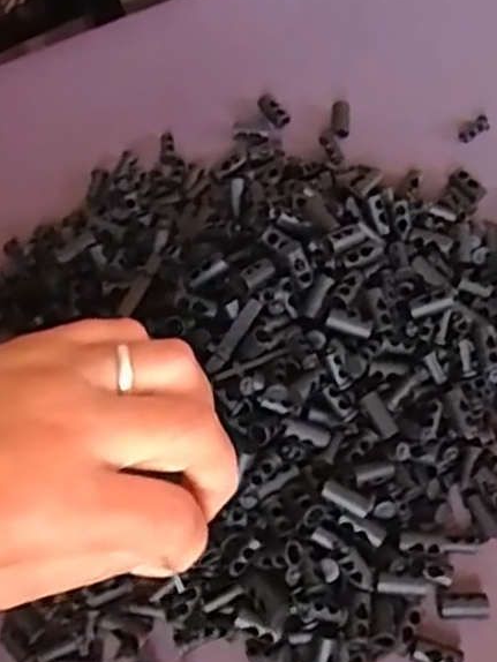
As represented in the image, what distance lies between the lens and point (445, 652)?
28.9 cm

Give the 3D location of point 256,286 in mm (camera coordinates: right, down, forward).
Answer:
(3, -18, 312)

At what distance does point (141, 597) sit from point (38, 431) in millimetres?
102

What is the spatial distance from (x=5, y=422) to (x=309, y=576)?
0.12 m

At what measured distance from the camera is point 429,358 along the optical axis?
1.029 feet

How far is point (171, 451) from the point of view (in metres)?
0.24

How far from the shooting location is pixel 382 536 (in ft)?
0.96

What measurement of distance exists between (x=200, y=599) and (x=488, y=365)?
0.477 ft

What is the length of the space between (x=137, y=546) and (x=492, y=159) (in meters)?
0.26

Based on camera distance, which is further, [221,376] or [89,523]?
[221,376]

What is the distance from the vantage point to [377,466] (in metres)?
0.30

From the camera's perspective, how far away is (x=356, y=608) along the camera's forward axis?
290mm

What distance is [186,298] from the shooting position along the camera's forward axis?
1.022ft

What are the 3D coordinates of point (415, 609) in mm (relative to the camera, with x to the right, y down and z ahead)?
(62, 102, 295)

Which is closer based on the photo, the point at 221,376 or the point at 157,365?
the point at 157,365

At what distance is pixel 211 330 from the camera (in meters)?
0.31

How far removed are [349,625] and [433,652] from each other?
3.2 centimetres

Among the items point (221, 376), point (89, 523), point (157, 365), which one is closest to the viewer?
point (89, 523)

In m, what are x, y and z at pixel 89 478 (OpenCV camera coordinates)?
(-0.045, 0.042, 0.231)

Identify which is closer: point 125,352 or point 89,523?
point 89,523

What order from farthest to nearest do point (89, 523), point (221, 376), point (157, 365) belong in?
point (221, 376)
point (157, 365)
point (89, 523)

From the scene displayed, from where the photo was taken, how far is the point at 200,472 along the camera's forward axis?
0.26 m

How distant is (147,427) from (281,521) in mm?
79
